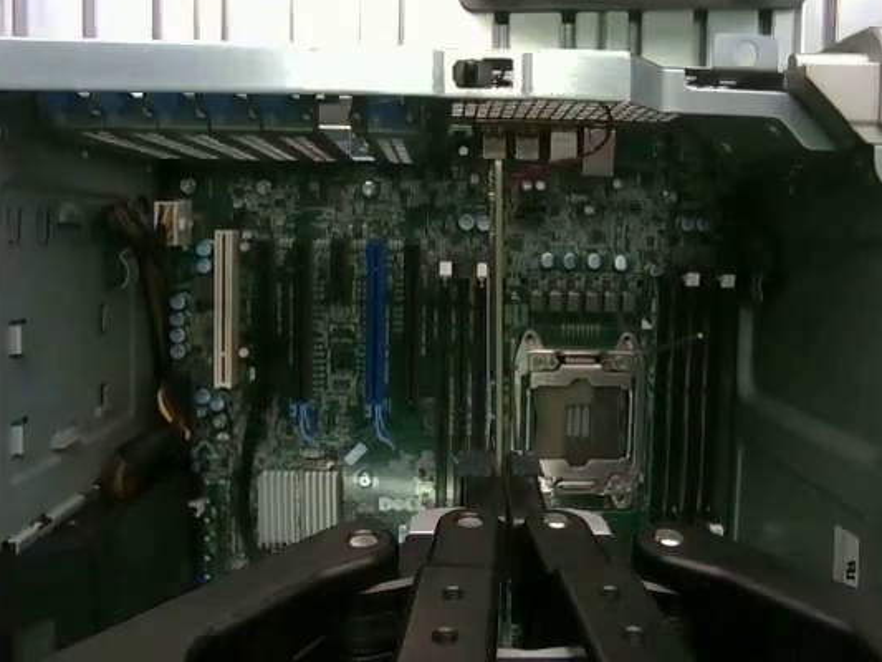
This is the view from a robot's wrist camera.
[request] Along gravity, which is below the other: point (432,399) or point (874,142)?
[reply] Point (432,399)
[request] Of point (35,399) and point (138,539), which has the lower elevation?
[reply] Point (138,539)
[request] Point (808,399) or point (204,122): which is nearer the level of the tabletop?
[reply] Point (808,399)
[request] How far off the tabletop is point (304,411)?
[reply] 0.0 inches
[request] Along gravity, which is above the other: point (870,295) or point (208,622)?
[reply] Point (208,622)
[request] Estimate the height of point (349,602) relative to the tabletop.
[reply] 11.0 inches
